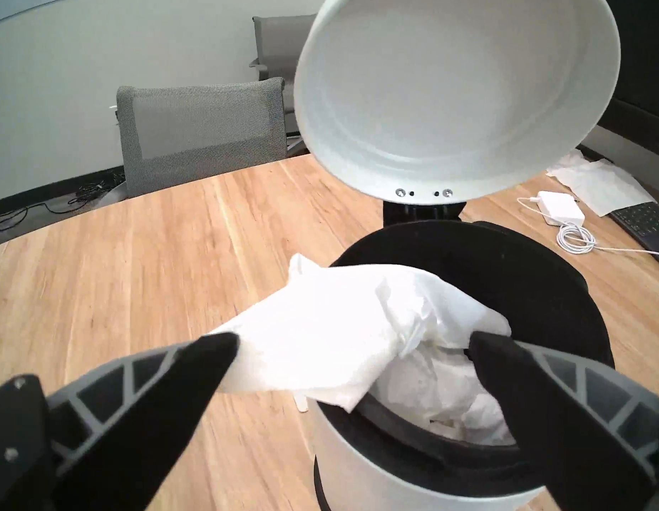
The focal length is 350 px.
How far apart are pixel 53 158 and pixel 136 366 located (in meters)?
2.782

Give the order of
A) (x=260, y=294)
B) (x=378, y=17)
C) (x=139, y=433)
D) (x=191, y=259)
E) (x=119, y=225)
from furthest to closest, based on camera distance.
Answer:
(x=119, y=225)
(x=191, y=259)
(x=260, y=294)
(x=378, y=17)
(x=139, y=433)

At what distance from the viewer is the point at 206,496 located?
12.42 inches

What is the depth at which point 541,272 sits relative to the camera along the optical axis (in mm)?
199

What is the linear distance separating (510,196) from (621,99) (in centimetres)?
35.8

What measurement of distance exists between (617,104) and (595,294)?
1.632 ft

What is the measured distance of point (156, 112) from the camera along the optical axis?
2.886 ft

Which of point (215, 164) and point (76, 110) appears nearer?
point (215, 164)

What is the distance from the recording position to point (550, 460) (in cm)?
6.9

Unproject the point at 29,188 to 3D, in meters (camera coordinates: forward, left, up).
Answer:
(2.139, 2.062, 0.443)

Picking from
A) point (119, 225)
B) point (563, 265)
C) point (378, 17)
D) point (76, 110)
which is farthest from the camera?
point (76, 110)

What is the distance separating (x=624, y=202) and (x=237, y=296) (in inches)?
31.99

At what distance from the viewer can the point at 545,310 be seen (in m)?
0.201

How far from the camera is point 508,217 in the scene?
2.150ft

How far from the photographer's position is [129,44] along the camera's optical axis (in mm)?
1908

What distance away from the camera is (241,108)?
86.6cm

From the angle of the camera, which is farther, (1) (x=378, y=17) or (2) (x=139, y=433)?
(1) (x=378, y=17)

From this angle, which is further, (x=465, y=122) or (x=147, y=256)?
(x=147, y=256)

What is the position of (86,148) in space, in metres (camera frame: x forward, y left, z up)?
(2.164, 1.624, 0.702)

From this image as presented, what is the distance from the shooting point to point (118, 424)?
0.064m

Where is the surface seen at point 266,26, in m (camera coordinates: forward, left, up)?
(2.033, 0.410, 1.426)

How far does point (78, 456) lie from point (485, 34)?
9.16 inches

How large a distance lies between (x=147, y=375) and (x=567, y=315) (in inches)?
8.21
